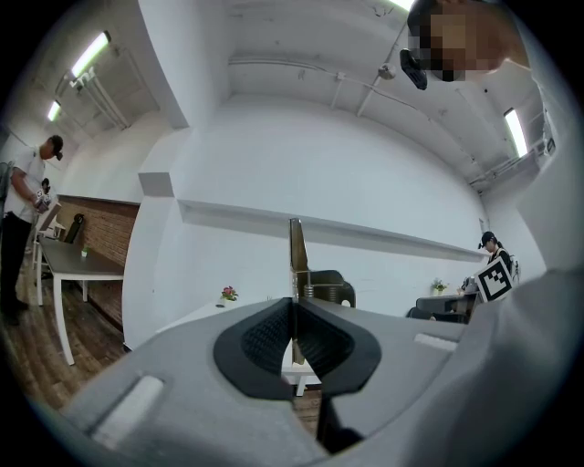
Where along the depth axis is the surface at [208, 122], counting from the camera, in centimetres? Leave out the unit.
109.1
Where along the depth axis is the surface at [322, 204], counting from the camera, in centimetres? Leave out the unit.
103.5
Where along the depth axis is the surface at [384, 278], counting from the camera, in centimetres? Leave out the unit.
111.7
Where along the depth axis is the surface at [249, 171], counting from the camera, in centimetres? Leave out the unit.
103.9
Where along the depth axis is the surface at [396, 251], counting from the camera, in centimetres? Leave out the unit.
119.9
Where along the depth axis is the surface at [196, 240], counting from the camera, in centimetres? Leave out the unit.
102.1
